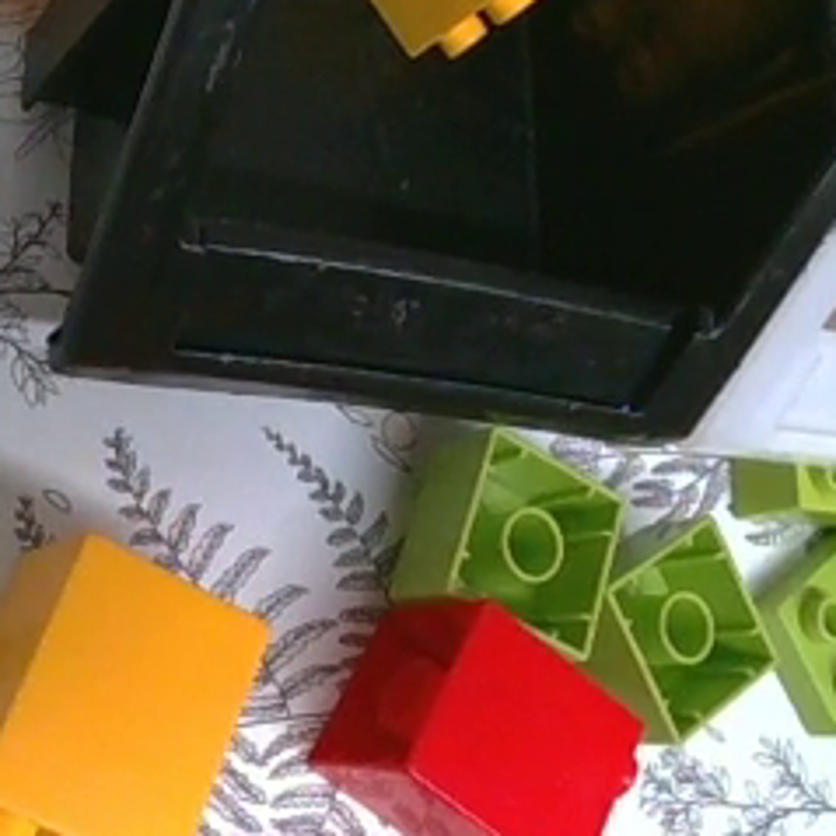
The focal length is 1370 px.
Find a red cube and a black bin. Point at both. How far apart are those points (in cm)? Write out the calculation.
Red cube: pixel (470, 732), depth ~ 21.3 cm
Black bin: pixel (547, 229), depth ~ 27.7 cm
Difference across the image ~ 8.8 cm
Depth difference = 27.7 - 21.3 = 6.4 cm
Straight-line distance = sqrt(difference across the image**2 + depth difference**2) = sqrt(8.8**2 + 6.4**2) = 10.9 cm
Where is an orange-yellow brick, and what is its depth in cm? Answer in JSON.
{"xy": [71, 760], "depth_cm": 18.2}
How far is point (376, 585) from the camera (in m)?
0.247
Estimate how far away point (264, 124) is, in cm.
25.3
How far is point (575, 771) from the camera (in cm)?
22.1
